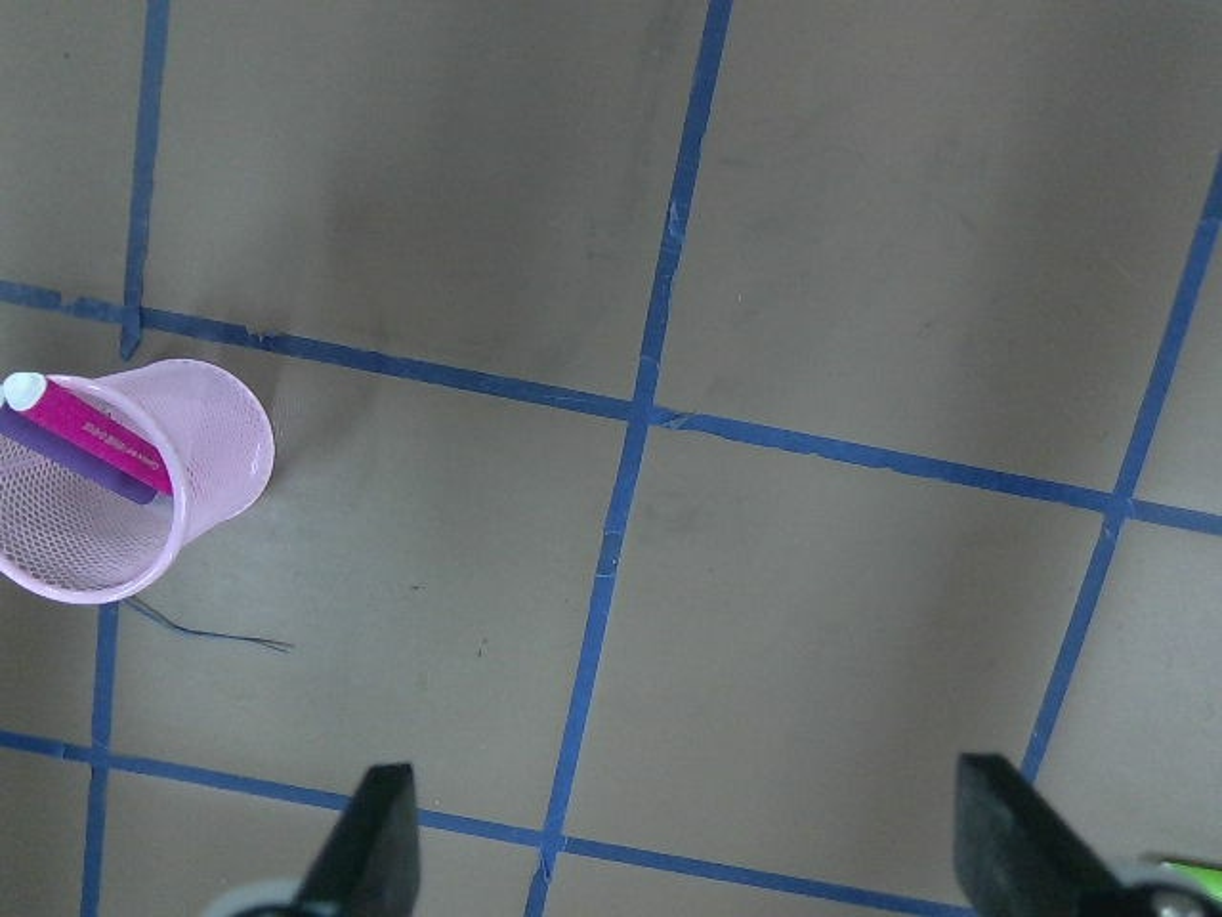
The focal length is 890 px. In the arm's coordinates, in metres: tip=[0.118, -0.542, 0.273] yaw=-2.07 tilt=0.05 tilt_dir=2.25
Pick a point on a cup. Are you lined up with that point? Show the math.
Cup: at (113, 501)
Where the gripper would land: (651, 486)
Gap right in the image ≈ -0.249 m
Gap up in the image ≈ 0.004 m
Image right, in the arm's axes = (cos(yaw), sin(yaw)) = (cos(-2.07), sin(-2.07)) = (-0.479, -0.878)
Image up, in the arm's axes = (-sin(yaw), cos(yaw)) = (0.878, -0.479)
Move = gap right × image right + gap up × image up = -0.249 × (-0.479, -0.878) + 0.004 × (0.878, -0.479) = (0.123, 0.217) m
New position = tip + move = (0.118, -0.542) + (0.123, 0.217) = (0.241, -0.325) m
Length of the move = √(0.123² + 0.217²) = 0.249 m
Lined up (within 0.02 m)? 0.249 ≥ 0.02, so no
